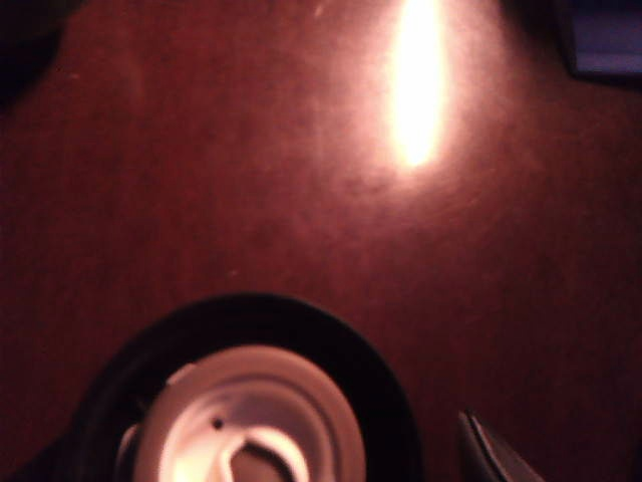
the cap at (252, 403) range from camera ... 3.3 inches.
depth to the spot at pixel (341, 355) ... 3.6 inches.
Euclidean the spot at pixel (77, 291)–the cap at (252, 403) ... 2.5 inches.
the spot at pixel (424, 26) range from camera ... 7.1 inches.
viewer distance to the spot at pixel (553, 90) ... 7.4 inches.
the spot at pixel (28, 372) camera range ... 4.4 inches.
